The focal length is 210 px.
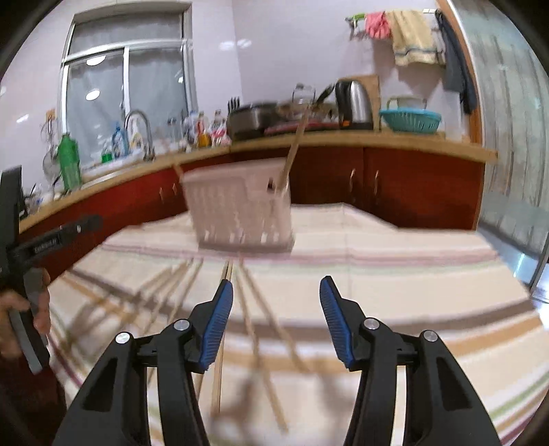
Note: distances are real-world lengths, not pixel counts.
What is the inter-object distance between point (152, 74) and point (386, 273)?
6.367 feet

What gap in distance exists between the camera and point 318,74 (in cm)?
104.5

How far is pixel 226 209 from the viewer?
329 mm

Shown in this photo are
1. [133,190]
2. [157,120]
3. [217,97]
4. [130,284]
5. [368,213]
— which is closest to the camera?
[130,284]

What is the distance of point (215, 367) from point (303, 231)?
1.000 feet

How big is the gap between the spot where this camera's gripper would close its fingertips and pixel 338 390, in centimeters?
11.4

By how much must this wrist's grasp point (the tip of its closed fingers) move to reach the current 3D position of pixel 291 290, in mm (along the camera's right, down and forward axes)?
(19, 41, 140)

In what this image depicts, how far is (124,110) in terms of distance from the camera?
1034mm

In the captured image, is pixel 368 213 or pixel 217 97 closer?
pixel 368 213

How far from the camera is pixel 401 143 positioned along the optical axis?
0.463 meters

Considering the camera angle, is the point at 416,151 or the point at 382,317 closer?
the point at 382,317

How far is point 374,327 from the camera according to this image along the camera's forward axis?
70 mm

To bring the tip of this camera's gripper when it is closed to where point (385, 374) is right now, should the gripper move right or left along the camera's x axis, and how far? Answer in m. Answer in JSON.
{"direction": "right", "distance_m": 0.033}

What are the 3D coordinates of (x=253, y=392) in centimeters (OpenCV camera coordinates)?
(-2.0, 14.3, 14.7)

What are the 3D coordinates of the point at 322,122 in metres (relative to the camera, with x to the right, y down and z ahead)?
(0.220, -0.521, 0.892)

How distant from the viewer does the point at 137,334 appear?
0.207 metres

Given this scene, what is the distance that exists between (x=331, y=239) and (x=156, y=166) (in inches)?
31.49

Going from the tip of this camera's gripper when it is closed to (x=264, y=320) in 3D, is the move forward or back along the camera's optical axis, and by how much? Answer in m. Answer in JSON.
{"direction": "forward", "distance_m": 0.099}

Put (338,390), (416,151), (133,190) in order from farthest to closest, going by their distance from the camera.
(133,190) → (416,151) → (338,390)

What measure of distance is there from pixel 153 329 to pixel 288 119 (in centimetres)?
102.1

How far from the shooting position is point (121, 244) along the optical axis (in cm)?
48.1

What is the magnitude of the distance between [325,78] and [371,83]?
32.2 centimetres

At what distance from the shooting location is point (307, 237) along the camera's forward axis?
0.392 metres

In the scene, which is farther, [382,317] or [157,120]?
[157,120]

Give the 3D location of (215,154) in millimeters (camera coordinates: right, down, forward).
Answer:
(-303, -389, 981)

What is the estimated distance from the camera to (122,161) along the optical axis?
1.060 metres

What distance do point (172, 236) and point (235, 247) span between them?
220 millimetres
